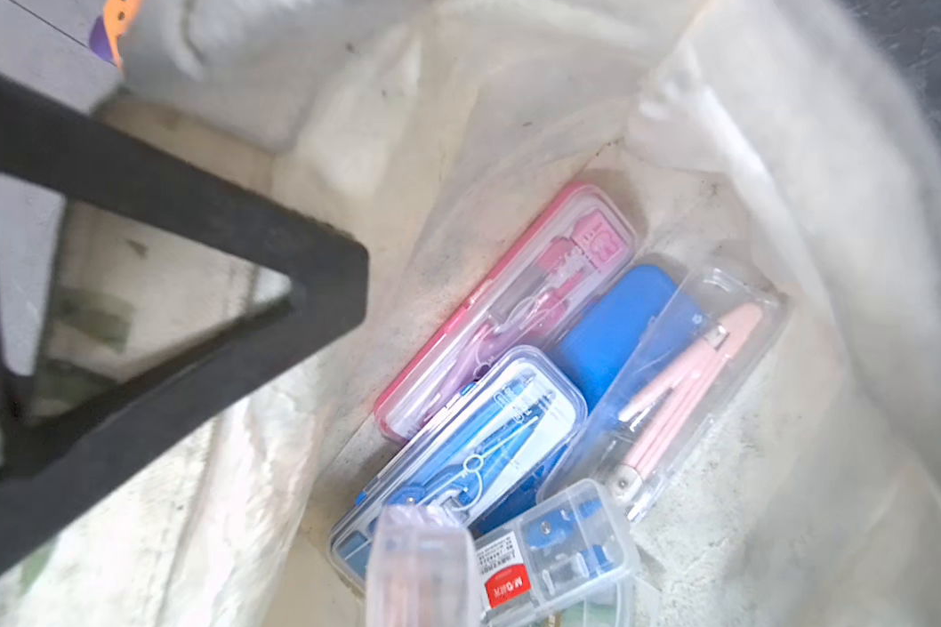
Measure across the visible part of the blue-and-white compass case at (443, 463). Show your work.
True size ≈ 4.9 cm
Opposite edges: (417, 434), (485, 511)
Apparent size = √((485 - 417)² + (511 - 434)²) = 103 px
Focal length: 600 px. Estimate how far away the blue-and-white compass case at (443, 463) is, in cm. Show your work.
Distance = focal length · true size / apparent size = 600 · 4.9 / 103 = 28.5 cm
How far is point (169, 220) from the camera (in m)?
0.081
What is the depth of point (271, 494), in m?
0.124
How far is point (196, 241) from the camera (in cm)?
8.5
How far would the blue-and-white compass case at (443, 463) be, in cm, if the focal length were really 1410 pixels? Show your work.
Distance = focal length · true size / apparent size = 1410 · 4.9 / 103 = 67.1 cm
